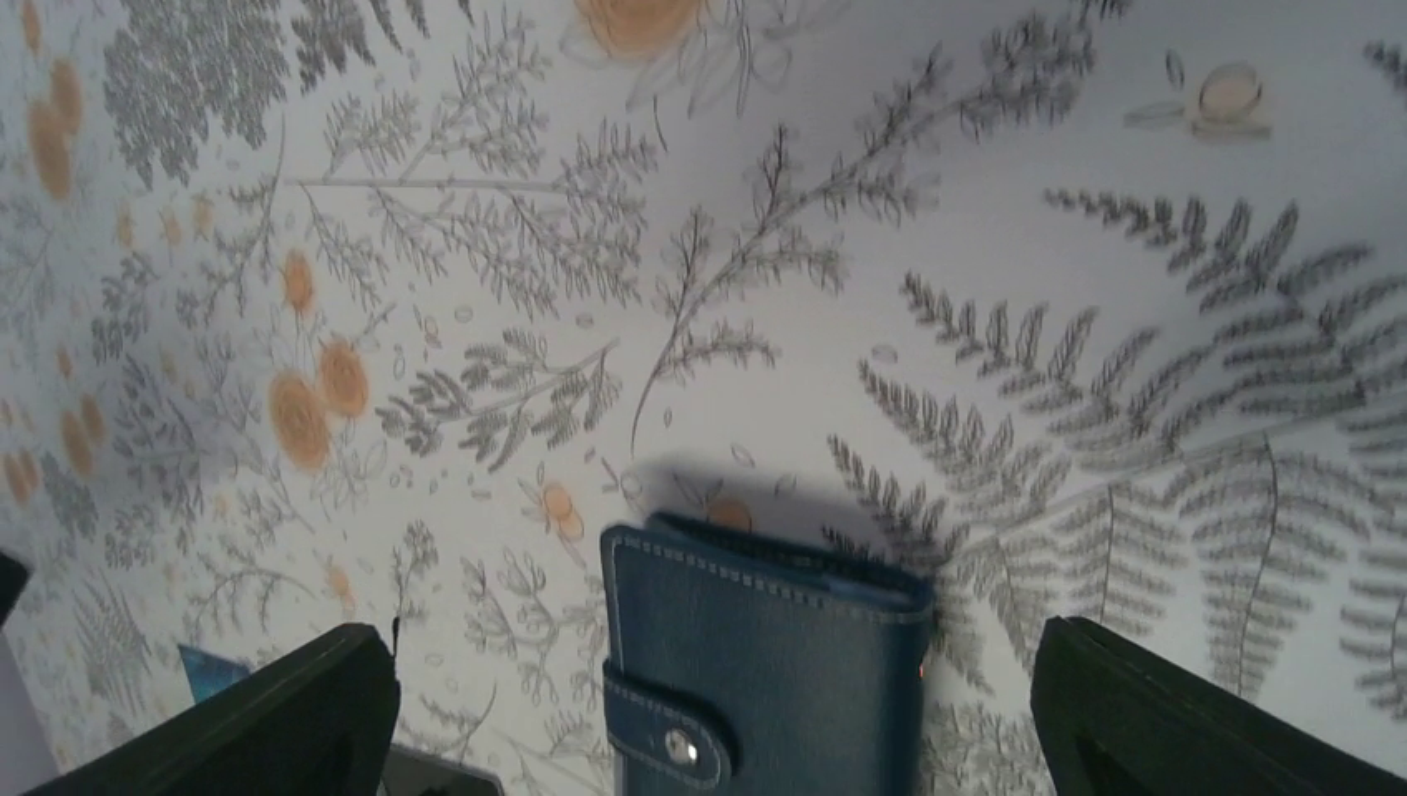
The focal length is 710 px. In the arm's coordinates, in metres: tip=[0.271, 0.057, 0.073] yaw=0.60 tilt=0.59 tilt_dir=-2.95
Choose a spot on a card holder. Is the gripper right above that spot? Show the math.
Card holder: at (769, 630)
Where the gripper would land: (889, 504)
Offset right in the picture: about -0.018 m
Offset up in the picture: about -0.026 m
Picture right, in the arm's axes = (cos(yaw), sin(yaw)) = (cos(0.60), sin(0.60)) = (0.825, 0.565)
Picture up, in the arm's axes = (-sin(yaw), cos(yaw)) = (-0.565, 0.825)
Move = offset right * picture right + offset up * picture up = -0.018 * (0.825, 0.565) + (-0.026) * (-0.565, 0.825) = (0.000, -0.032) m
Goal = tip + move = (0.271, 0.057) + (0.000, -0.032) = (0.271, 0.025) m
Length of the move = sqrt(0.000^2 + (-0.032)^2) = 0.032 m
Lined up (within 0.02 m)? 0.032 >= 0.02, so no
